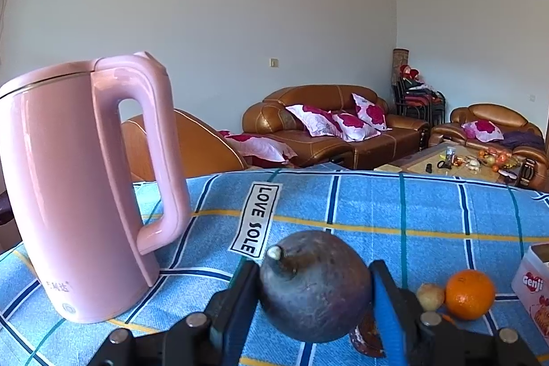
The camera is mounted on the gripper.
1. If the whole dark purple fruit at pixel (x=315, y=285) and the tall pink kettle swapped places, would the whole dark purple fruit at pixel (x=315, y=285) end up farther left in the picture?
yes
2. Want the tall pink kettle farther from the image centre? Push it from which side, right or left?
right
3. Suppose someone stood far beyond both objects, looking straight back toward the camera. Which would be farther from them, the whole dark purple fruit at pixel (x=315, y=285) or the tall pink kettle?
the whole dark purple fruit
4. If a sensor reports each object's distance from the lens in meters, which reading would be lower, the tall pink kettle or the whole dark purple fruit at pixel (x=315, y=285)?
the whole dark purple fruit
